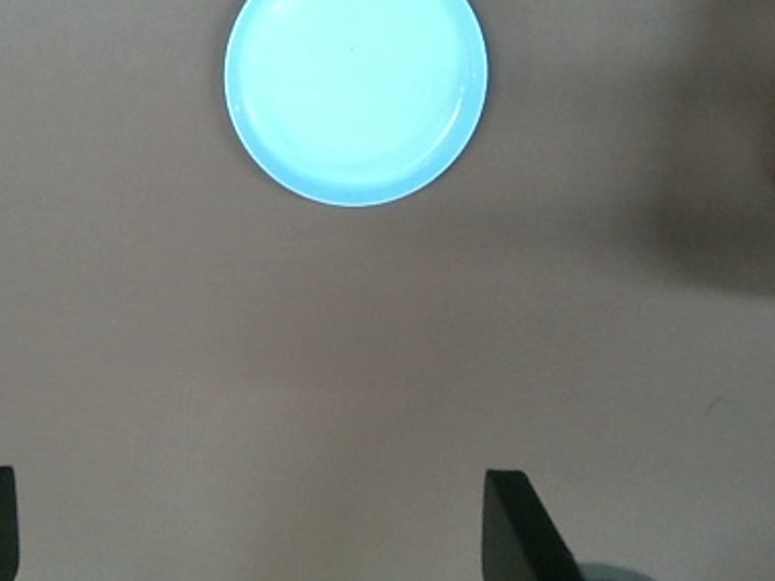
1. how far is the blue plate near (358, 54) off the gripper centerline, left or right (m)? Reply in plain English.
Something like 0.052 m to the right.
2. Along the hand's up/down axis, how far is the blue plate near (358, 54) from the gripper's pointing line (m)? Reply in plain English.
Moving 0.141 m up aligns it.
3. How far must you still advance to be level with the blue plate near (358, 54) (m)? Reply in plain English.
0.417 m.
